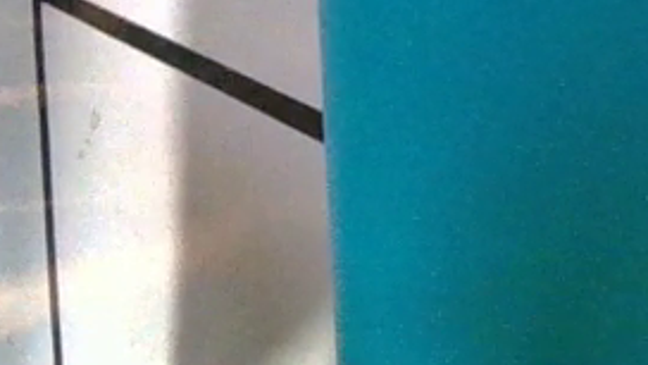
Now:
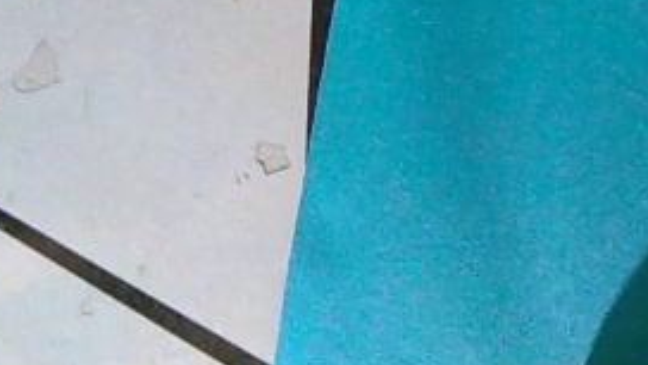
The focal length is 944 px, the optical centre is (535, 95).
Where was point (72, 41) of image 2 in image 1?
out of view
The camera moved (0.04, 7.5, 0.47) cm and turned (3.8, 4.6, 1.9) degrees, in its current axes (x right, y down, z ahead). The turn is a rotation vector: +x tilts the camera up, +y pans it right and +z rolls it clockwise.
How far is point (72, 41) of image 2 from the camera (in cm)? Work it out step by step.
Same point in image 1: out of view, so can't triangulate
Estimated depth ≈ 14.1 cm
